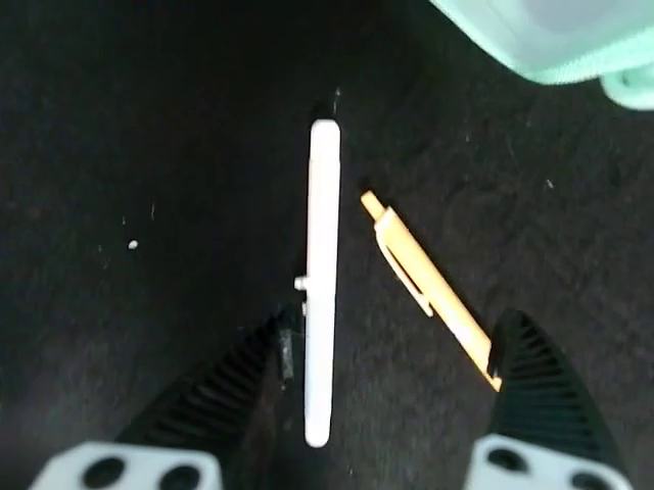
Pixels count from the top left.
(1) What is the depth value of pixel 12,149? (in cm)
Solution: 19 cm
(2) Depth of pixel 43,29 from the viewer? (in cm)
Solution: 18 cm
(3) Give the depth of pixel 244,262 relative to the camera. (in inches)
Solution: 8 in
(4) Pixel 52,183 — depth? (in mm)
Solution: 191 mm
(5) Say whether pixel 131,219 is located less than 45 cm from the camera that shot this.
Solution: yep
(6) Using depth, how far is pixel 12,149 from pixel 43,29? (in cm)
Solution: 5 cm
